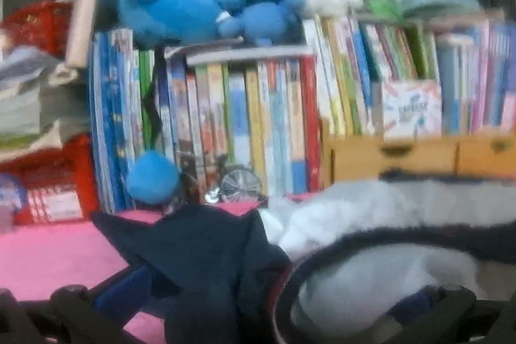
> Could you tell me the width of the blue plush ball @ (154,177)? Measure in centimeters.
Best guess: 6.9 centimeters.
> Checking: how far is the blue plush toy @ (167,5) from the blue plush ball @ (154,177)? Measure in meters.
I get 0.252 meters.
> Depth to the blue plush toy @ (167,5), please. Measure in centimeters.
About 45.3 centimeters.
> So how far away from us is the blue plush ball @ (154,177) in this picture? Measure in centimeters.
It's 46.6 centimeters away.
